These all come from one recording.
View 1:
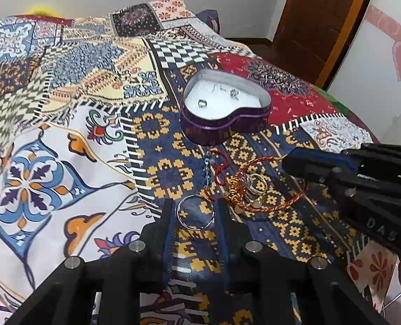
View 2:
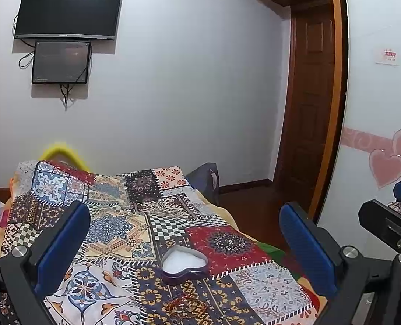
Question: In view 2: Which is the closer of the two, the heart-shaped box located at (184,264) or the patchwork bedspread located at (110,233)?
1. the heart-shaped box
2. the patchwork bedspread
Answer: 1

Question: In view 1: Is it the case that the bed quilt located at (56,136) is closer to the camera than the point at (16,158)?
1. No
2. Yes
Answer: 1

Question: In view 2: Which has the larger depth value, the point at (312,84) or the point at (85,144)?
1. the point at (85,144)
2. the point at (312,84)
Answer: 2

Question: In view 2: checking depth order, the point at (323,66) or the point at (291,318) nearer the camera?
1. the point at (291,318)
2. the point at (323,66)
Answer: 1

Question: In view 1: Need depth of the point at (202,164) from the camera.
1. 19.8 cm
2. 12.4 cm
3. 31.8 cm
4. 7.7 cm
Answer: 1

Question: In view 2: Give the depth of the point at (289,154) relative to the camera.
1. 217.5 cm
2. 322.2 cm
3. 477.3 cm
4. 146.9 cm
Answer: 1

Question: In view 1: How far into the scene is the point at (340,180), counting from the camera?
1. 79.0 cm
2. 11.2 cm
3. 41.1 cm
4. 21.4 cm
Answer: 2

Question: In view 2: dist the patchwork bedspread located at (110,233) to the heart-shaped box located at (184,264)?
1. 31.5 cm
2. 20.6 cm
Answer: 2

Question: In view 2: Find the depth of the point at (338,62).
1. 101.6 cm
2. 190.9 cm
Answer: 1

